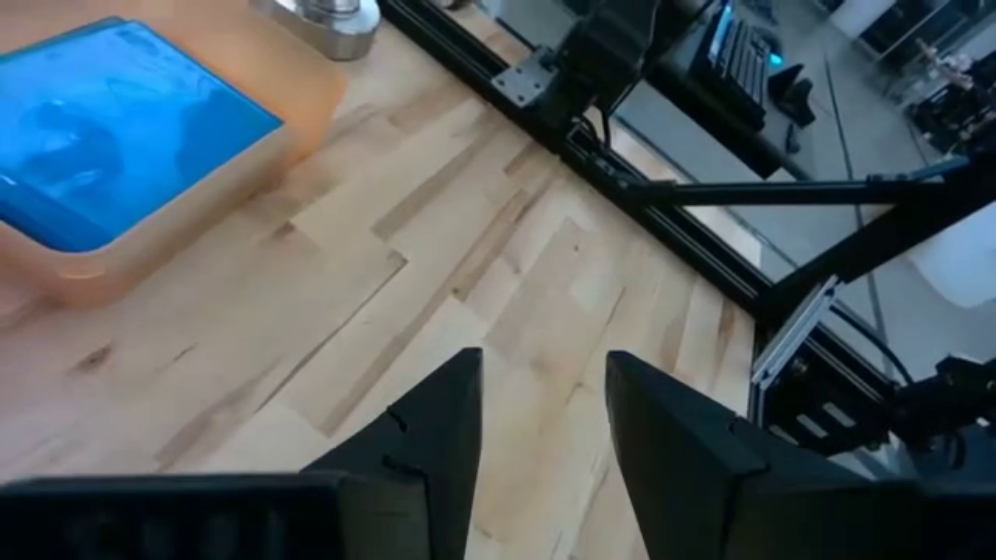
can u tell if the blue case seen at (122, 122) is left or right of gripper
left
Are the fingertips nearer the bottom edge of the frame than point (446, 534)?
no
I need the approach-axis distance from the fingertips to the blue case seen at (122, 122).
23.8 cm
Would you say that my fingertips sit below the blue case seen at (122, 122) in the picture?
yes
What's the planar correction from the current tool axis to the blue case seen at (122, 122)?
left: 25.5 cm, up: 4.4 cm
